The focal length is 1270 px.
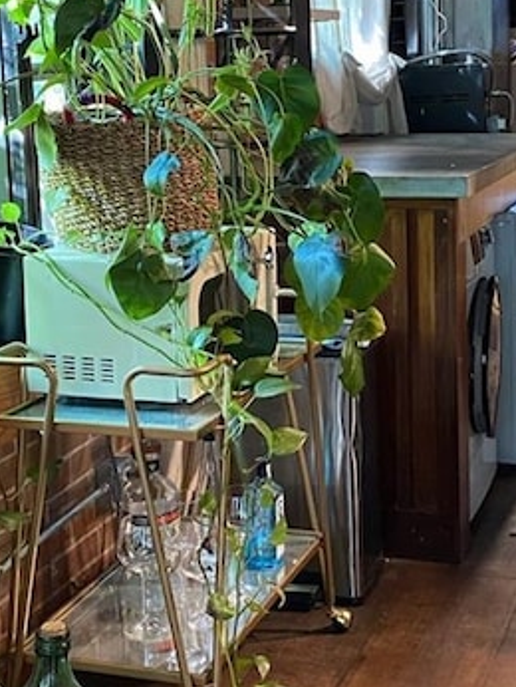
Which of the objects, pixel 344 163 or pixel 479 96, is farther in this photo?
pixel 479 96

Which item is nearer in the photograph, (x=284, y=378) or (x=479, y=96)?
(x=284, y=378)

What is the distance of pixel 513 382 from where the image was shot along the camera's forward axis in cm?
387

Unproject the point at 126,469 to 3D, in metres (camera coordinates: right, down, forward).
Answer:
(-0.27, 0.26, 2.66)

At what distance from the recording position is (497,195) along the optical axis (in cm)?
360

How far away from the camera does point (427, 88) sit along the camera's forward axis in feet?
15.6

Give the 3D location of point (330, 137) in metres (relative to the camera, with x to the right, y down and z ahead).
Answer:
(0.14, -0.38, 2.34)

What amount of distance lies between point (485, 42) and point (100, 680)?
12.7 ft

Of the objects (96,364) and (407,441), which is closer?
(96,364)

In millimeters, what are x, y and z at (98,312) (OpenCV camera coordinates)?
(-285, -57, 2303)

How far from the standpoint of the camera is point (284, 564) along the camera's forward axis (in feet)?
8.85

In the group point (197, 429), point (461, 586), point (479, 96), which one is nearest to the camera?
point (197, 429)

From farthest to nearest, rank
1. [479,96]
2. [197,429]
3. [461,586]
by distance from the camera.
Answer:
[479,96]
[461,586]
[197,429]

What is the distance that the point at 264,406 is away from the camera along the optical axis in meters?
3.18

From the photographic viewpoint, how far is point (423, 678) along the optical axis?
2.72 meters

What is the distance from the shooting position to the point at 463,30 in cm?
571

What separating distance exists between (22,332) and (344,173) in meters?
0.70

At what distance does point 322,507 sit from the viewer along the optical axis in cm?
291

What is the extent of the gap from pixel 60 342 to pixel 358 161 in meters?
1.53

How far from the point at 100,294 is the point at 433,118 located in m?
2.74

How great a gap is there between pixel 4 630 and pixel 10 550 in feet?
0.56

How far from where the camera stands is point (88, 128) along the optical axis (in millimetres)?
2190

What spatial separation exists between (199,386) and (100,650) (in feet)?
1.82
